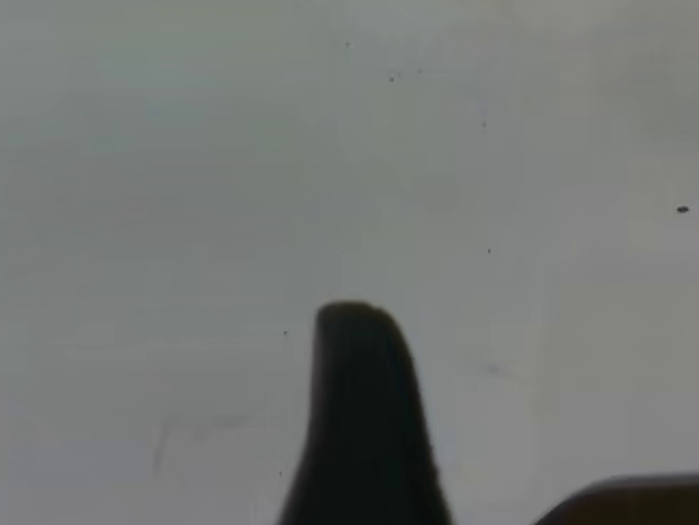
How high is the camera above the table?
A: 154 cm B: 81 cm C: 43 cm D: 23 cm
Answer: C
